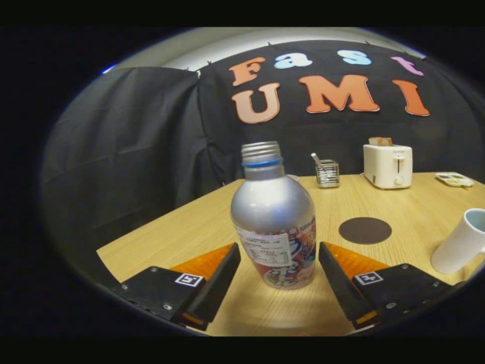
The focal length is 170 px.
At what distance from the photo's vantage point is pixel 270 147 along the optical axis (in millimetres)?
109

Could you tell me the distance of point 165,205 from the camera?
102.6 cm

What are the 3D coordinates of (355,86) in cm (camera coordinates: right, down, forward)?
(51.4, -56.4, 53.7)

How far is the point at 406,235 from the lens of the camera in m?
0.151

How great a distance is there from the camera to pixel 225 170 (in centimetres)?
112.3

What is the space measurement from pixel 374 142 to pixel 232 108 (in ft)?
2.865

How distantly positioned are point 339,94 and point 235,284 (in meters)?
0.917

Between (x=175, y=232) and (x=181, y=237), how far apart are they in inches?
1.77

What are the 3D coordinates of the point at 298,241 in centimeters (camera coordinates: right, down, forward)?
(4.0, 5.1, 11.1)

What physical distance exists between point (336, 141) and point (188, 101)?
1058 mm

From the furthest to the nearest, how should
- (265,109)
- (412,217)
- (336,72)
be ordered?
1. (265,109)
2. (336,72)
3. (412,217)

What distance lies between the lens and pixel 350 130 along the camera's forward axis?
639mm

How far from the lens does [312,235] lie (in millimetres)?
117

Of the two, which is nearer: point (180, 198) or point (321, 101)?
point (321, 101)

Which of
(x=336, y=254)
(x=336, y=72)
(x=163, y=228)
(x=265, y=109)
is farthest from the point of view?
(x=265, y=109)

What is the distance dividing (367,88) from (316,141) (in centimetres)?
44.2

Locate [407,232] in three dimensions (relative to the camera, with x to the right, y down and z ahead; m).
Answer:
(0.266, 0.094, 0.154)

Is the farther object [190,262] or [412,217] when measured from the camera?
[412,217]

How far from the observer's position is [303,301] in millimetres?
115

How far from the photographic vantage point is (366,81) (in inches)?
19.16

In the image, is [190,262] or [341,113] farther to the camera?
[341,113]

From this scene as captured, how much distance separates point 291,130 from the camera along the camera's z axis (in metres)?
0.824

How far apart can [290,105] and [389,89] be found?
56.5 cm
